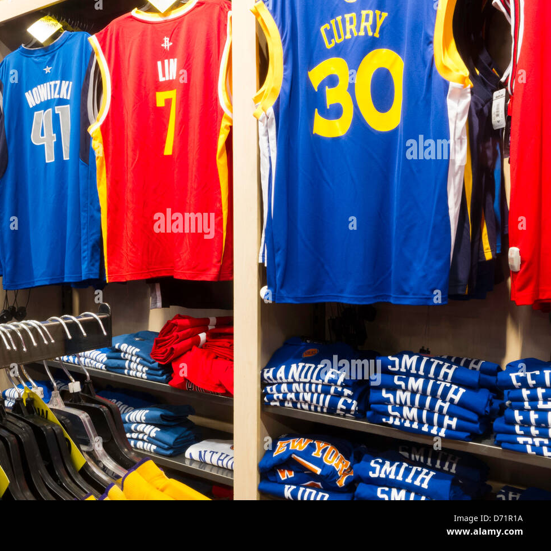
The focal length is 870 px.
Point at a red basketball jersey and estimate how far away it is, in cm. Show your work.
Location: (164, 143)
Opposite edges: (164, 275), (166, 13)
Size in the image = sqrt((166 - 164)^2 + (275 - 13)^2) = 262 px
Physical size ≈ 73.1 cm
Depth = focal length * physical size / size in the image = 870 * 73.1 / 262 = 242.7 cm
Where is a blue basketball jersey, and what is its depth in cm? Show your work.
Location: (45, 167)
Opposite edges: (43, 284), (45, 49)
Size in the image = sqrt((45 - 43)^2 + (284 - 49)^2) = 235 px
Physical size ≈ 72.9 cm
Depth = focal length * physical size / size in the image = 870 * 72.9 / 235 = 269.9 cm
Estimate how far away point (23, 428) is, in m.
1.745
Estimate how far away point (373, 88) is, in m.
2.078
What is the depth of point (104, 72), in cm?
252.4
